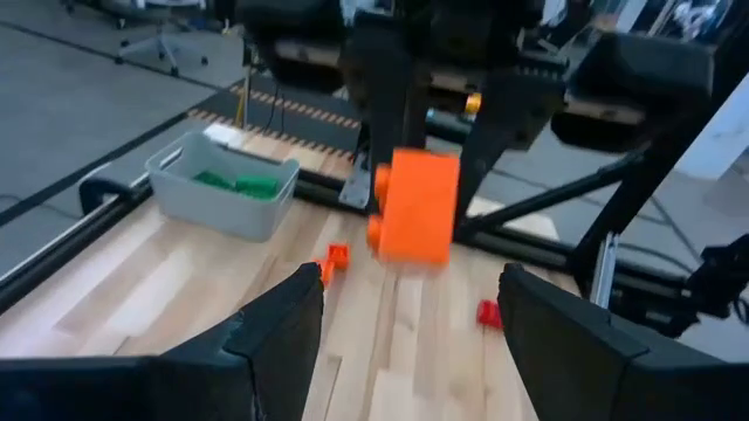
To point straight at the block @ column 417, row 205, the robot's hand shifts in its camera picture up.
